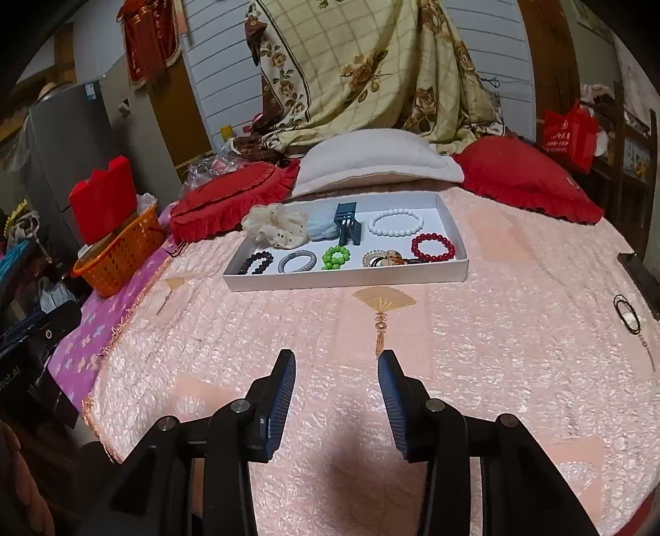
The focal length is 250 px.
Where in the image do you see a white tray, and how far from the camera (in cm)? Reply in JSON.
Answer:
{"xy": [351, 283], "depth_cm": 32.0}

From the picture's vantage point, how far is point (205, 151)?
1.179 m

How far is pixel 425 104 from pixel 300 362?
40.91 inches

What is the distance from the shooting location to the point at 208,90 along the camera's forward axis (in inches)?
36.47

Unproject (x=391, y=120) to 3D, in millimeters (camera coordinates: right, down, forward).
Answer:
(235, -682, 820)

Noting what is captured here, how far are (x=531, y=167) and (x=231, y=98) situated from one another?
1.360 metres

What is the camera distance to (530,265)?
27.7 cm

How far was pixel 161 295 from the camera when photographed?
0.414 metres

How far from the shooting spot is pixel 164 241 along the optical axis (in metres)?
0.631

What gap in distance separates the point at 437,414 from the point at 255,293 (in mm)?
322

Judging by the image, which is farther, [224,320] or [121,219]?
[121,219]

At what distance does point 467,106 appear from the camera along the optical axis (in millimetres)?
737

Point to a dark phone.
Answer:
[639,280]

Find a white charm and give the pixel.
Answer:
(629,318)

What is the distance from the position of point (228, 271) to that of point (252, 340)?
0.433ft

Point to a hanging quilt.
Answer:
(371, 62)

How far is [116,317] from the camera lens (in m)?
0.403

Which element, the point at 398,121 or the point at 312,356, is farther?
the point at 398,121

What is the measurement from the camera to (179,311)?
1.184 feet

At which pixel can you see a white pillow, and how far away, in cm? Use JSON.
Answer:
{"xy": [380, 159], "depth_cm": 47.6}

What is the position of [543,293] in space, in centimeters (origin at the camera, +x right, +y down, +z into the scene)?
(26.6, 0.1, 23.9)

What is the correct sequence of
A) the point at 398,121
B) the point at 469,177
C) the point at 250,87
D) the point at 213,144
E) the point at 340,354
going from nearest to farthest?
1. the point at 340,354
2. the point at 469,177
3. the point at 398,121
4. the point at 250,87
5. the point at 213,144
